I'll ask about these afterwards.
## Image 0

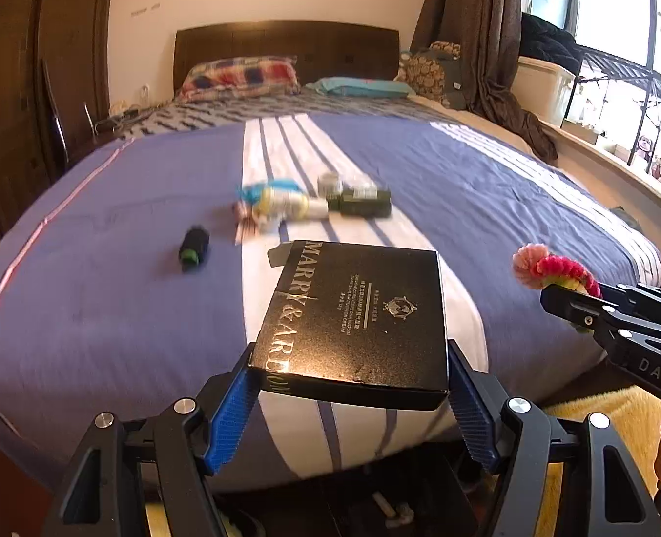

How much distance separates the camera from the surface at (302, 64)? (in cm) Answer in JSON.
{"answer_cm": 157.4}
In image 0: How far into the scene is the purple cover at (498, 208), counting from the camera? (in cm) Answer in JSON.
{"answer_cm": 40.9}
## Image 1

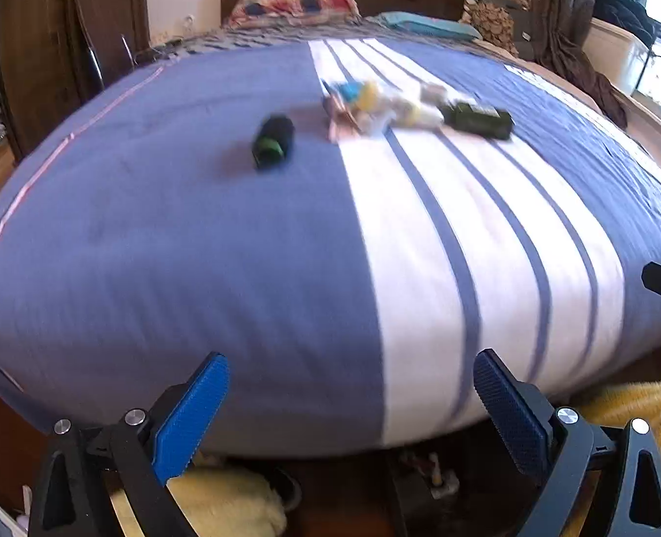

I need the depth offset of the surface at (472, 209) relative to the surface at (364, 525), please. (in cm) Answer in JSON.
{"answer_cm": -22.2}
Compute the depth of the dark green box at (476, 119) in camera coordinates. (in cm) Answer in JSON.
{"answer_cm": 24.4}
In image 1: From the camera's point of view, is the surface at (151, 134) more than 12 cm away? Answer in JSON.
{"answer": true}
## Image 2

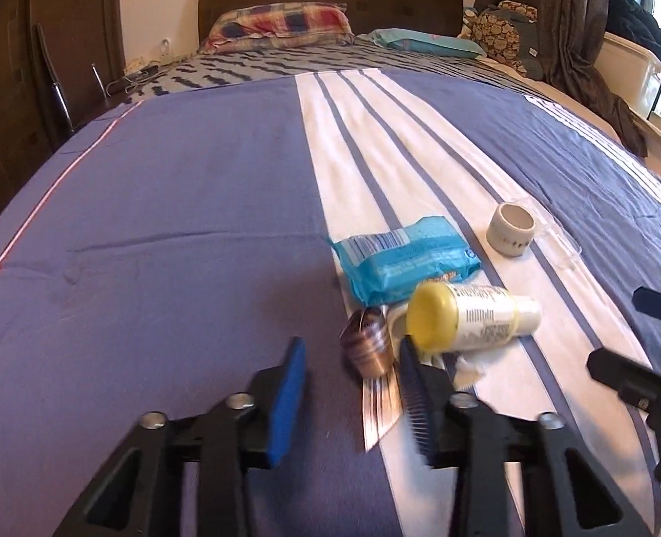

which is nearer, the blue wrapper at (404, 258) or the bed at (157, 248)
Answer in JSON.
{"answer": "blue wrapper"}
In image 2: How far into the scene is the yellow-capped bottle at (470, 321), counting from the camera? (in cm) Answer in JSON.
{"answer_cm": 11.2}
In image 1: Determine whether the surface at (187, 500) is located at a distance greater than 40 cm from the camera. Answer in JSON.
{"answer": false}
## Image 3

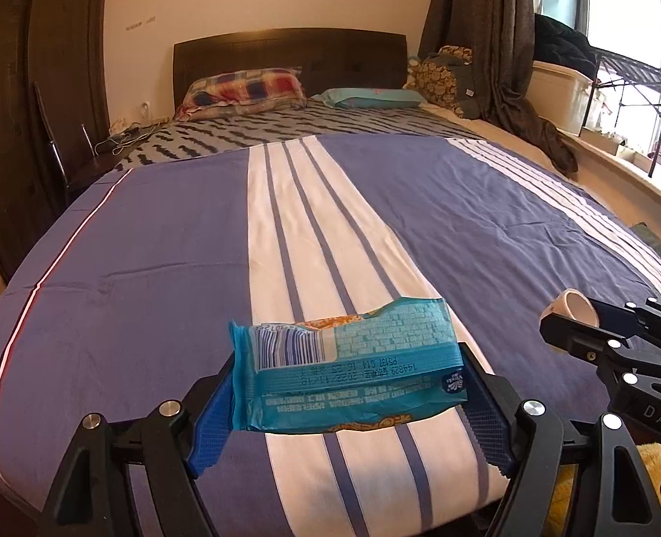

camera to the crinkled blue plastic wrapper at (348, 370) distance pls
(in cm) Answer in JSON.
{"answer_cm": 9.0}
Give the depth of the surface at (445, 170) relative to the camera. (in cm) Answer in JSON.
{"answer_cm": 65.3}
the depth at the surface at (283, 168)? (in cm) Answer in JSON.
{"answer_cm": 63.9}
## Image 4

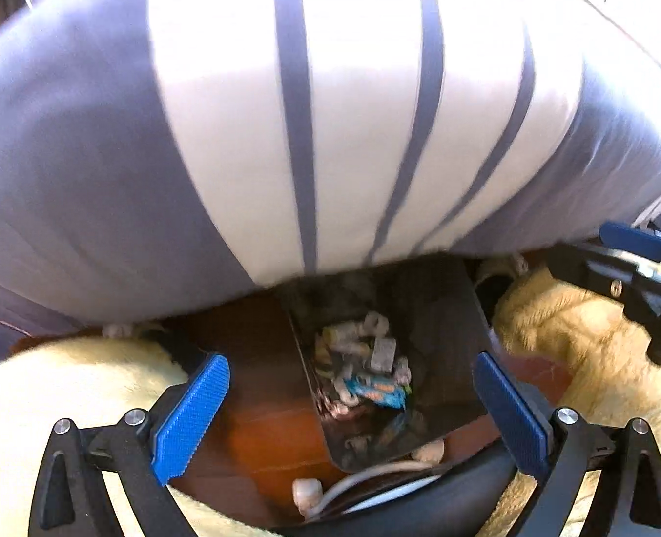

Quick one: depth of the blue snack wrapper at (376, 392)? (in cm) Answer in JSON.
{"answer_cm": 43.9}
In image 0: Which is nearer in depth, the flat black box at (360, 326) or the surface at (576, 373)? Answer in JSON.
{"answer": "flat black box at (360, 326)"}
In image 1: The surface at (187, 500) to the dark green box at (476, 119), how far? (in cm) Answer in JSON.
{"answer_cm": 48.3}
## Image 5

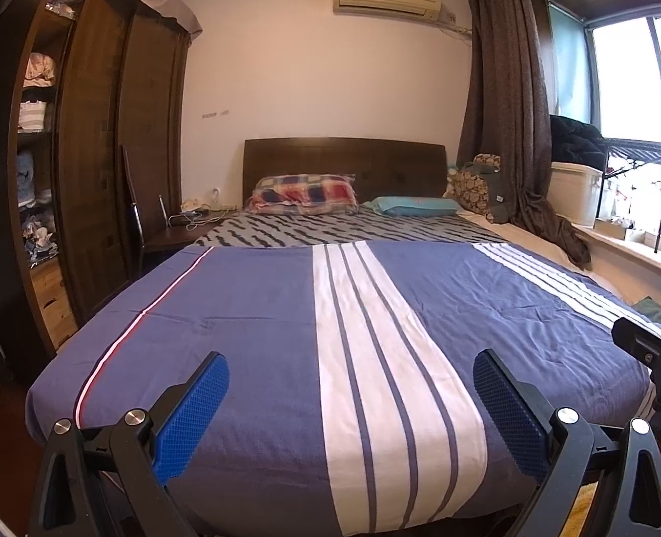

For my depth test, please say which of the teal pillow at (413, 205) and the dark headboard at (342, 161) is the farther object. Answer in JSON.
{"answer": "dark headboard"}
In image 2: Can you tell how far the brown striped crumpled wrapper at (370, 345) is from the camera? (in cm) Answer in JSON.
{"answer_cm": 11.8}
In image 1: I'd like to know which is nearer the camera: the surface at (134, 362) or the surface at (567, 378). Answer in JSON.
{"answer": "surface at (134, 362)"}
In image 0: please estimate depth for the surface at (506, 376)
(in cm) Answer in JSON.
{"answer_cm": 24.8}
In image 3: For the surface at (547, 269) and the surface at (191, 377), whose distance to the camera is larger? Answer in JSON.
{"answer": "surface at (547, 269)"}
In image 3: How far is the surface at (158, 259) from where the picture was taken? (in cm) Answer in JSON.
{"answer_cm": 37.6}
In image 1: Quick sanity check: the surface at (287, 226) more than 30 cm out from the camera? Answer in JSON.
{"answer": false}
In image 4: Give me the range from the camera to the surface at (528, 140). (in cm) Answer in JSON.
{"answer_cm": 12.7}
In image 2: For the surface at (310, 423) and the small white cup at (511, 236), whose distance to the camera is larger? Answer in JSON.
{"answer": "small white cup at (511, 236)"}
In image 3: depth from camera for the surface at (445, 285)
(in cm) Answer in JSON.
{"answer_cm": 32.3}
